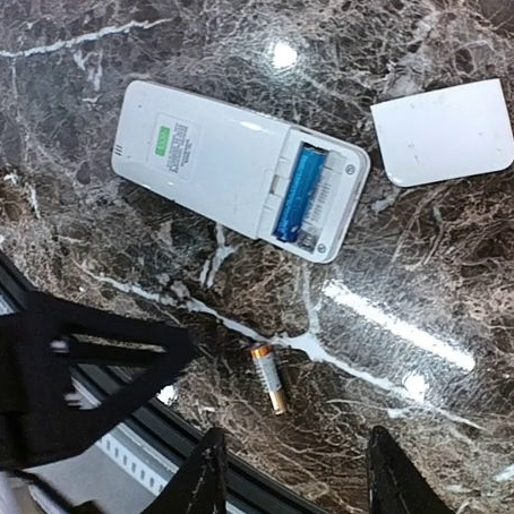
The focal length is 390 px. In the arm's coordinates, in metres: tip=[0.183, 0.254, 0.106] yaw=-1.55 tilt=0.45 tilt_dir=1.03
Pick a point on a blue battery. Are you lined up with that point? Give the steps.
Blue battery: pixel (311, 159)
Where the gripper would land: (373, 318)
Error right in the picture: about -0.025 m
Error up in the picture: about 0.073 m
Picture right, in the arm's axes = (cos(yaw), sin(yaw)) = (cos(-1.55), sin(-1.55)) = (0.021, -1.000)
Picture up, in the arm's axes = (-sin(yaw), cos(yaw)) = (1.000, 0.021)
Move = error right * picture right + error up * picture up = -0.025 * (0.021, -1.000) + 0.073 * (1.000, 0.021) = (0.072, 0.027) m
Target = tip + move = (0.183, 0.254) + (0.072, 0.027) = (0.255, 0.281) m
Length of the move = sqrt(0.072^2 + 0.027^2) = 0.077 m
Lined up (within 0.02 m)? 0.077 >= 0.02, so no
